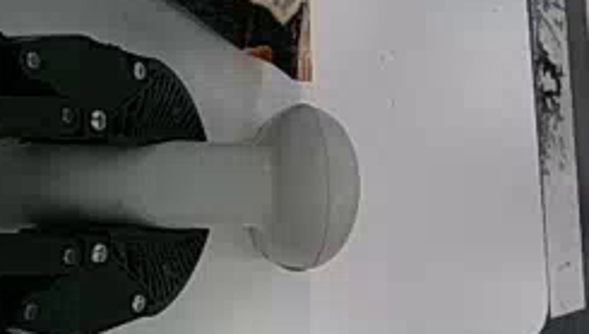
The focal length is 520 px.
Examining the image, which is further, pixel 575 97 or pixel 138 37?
pixel 575 97

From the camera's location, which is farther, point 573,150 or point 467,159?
point 573,150

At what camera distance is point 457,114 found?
0.388 metres

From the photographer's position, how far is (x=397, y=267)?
1.060 feet

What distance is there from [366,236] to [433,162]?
0.294 ft

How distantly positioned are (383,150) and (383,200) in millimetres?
32

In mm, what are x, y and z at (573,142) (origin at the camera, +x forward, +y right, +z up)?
(2426, 1381, 122)

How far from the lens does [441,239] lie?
14.09 inches

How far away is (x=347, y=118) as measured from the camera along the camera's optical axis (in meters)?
0.308

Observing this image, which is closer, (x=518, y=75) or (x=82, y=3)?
(x=82, y=3)

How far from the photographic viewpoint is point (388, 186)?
0.326 m

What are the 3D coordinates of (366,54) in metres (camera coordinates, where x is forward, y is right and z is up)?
(0.327, 0.046, 0.071)

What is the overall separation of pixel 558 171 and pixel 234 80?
237.1 centimetres

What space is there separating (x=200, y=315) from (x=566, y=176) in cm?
247.6

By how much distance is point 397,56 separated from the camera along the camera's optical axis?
0.347 m

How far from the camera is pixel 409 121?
1.143 feet

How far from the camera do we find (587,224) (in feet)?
8.031

